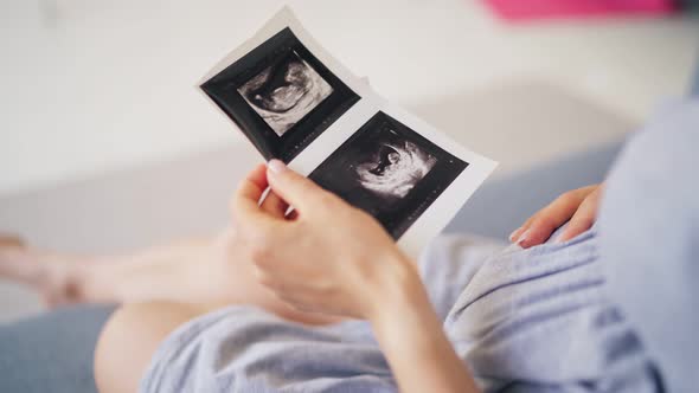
- the black and white ultrasound scan at (342,133) depth estimate: 55 cm
- the black and white ultrasound scan at (342,133) distance from the ultrasound photo at (389,172): 5 cm
- the ultrasound photo at (389,172) distance to camera: 54 cm
- the spot at pixel (386,130) camera distance: 56 cm
